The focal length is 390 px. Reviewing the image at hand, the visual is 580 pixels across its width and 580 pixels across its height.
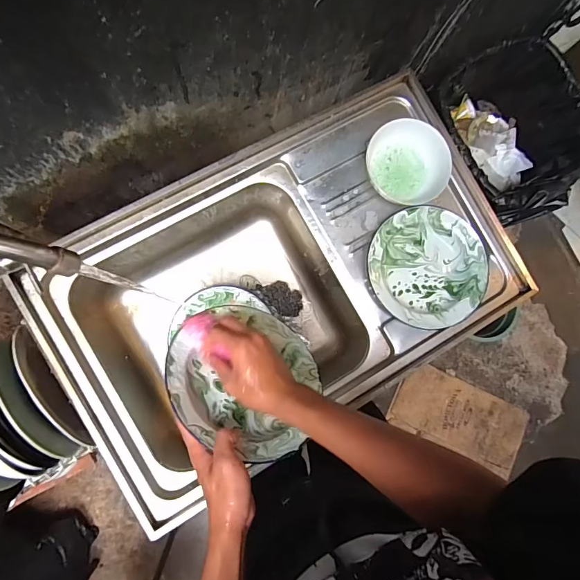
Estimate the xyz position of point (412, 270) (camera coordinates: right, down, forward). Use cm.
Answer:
(22.0, -3.4, 70.3)

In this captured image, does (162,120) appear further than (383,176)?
No

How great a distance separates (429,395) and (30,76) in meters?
1.448

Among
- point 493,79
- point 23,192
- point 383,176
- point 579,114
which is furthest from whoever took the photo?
point 493,79

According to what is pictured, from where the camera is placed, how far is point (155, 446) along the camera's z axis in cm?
65.7

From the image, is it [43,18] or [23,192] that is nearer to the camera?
[43,18]

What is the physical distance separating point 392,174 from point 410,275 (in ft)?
0.595

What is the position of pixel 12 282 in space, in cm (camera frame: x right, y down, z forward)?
(-41.9, -1.2, 59.8)

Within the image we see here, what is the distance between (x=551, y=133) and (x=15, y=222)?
1264 millimetres

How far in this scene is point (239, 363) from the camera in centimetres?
45.7

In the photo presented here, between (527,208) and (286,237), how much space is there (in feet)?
1.893

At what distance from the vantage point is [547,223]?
1515 millimetres

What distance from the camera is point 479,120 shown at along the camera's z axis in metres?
1.176

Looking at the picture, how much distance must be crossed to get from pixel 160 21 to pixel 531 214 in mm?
892

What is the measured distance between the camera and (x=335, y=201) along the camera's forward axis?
70.3 cm

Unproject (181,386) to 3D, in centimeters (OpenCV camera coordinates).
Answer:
(-13.0, 11.6, 47.1)

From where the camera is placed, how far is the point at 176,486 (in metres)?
0.629

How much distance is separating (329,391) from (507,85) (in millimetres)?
1187

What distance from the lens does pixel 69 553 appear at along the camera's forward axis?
1.121 meters

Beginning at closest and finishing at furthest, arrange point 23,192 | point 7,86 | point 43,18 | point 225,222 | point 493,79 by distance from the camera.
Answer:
1. point 43,18
2. point 7,86
3. point 23,192
4. point 225,222
5. point 493,79

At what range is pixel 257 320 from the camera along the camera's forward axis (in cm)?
58.2

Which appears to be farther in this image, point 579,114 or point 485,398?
point 485,398

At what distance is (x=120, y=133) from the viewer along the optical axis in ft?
1.792
